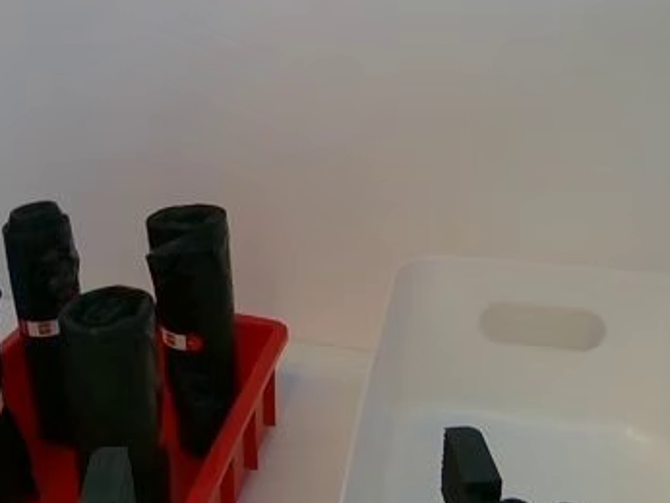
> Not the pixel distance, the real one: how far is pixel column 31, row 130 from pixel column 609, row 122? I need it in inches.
17.2 in
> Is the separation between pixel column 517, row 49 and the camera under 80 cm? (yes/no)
yes
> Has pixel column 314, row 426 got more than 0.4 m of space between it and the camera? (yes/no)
yes
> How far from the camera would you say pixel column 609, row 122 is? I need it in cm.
51.0 cm
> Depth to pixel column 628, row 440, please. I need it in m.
0.508 m
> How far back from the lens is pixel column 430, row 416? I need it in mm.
529 mm
